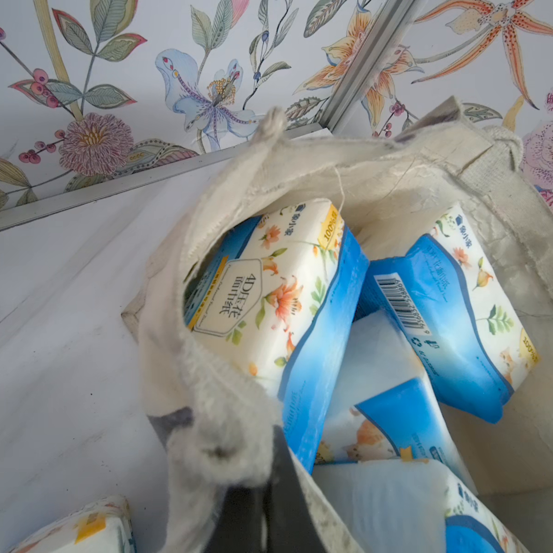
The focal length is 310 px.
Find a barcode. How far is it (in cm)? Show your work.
Position in the image: (391, 285)
Opposite edges: (385, 274), (416, 330)
Size in the image = √((416 − 385)² + (330 − 274)²) = 64 px
Actual size ≈ 4.1 cm
Depth = focal length × actual size ÷ size in the image = 310 × 4.1 ÷ 64 = 19.9 cm
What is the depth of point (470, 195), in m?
0.21
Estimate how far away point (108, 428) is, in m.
0.29
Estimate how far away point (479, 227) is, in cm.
22.2
